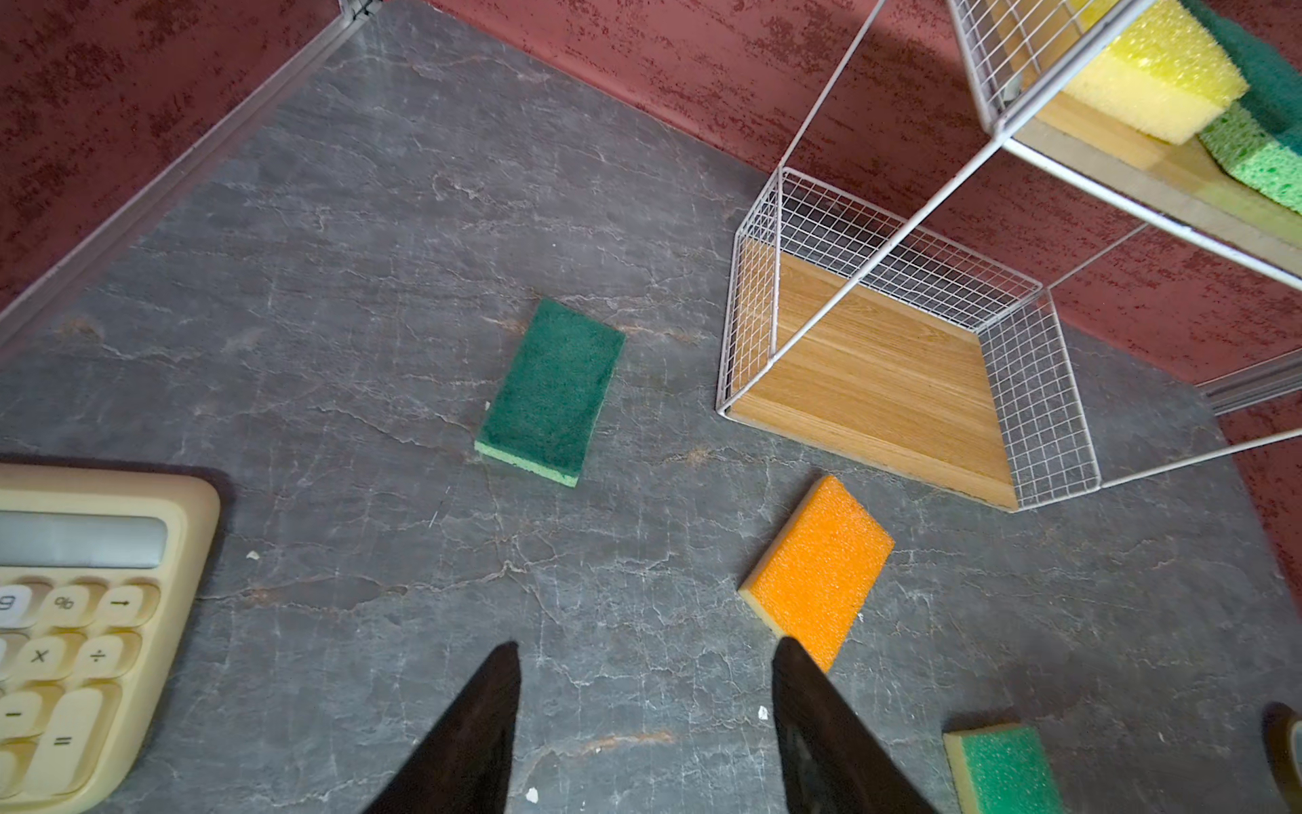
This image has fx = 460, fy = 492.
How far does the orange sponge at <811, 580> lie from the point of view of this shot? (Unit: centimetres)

31.5 centimetres

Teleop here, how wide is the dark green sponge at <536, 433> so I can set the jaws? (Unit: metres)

0.065 metres

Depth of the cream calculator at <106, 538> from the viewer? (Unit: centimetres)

21.2 centimetres

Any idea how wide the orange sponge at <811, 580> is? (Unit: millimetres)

74 millimetres

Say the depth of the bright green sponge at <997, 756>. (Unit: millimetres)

306 millimetres

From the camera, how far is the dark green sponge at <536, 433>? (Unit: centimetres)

29.7 centimetres

